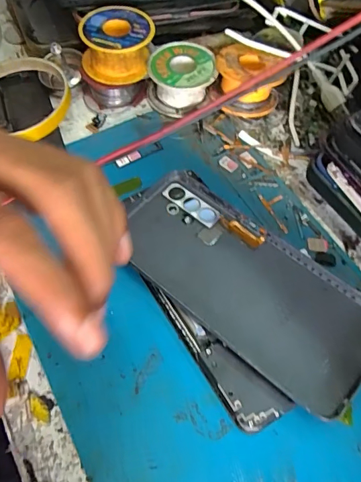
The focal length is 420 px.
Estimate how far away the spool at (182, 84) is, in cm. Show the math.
Edge pixels: (180, 41), (180, 117)
Real size ≈ 6.0 cm
Size in pixels = 117 − 41 = 76 px
Distance = focal length × real size ÷ size in pixels = 420 × 6.0 ÷ 76 = 33.2 cm
